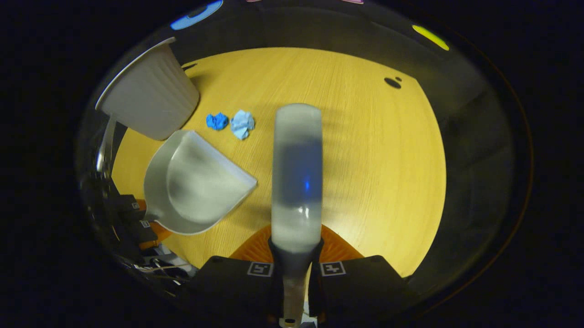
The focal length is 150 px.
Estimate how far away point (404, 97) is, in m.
0.256
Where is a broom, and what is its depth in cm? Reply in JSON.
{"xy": [296, 177], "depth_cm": 9.6}
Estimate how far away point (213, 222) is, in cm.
19.8
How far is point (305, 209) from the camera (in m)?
0.093
